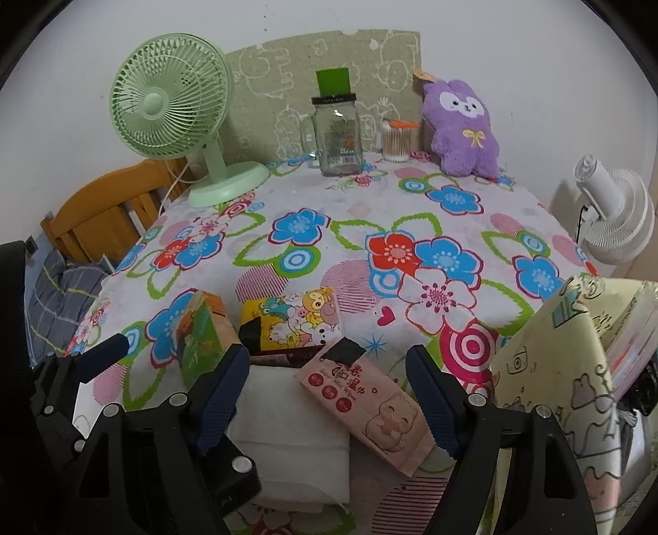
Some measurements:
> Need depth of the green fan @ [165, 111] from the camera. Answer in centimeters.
23.5 centimetres.
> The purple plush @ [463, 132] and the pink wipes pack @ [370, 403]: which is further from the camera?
The purple plush.
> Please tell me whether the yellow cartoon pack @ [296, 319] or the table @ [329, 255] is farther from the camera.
The table.
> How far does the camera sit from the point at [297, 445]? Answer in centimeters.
11.3 centimetres.
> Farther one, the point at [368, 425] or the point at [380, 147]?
The point at [380, 147].
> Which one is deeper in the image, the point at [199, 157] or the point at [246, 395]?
The point at [199, 157].
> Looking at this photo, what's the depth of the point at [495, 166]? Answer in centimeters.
33.8 centimetres.
